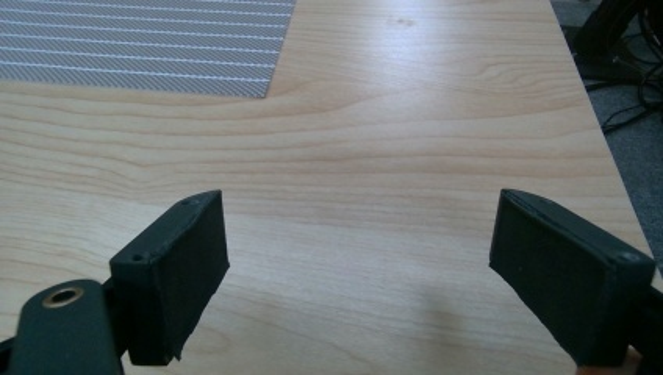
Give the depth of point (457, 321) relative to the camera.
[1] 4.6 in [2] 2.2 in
[1]

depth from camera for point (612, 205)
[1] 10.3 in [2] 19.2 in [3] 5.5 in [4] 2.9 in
[3]

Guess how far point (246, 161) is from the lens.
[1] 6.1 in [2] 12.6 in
[1]

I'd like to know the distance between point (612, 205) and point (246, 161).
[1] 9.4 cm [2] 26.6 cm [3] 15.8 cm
[3]

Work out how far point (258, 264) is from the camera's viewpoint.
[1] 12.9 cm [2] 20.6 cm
[1]

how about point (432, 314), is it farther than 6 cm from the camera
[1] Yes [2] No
[1]

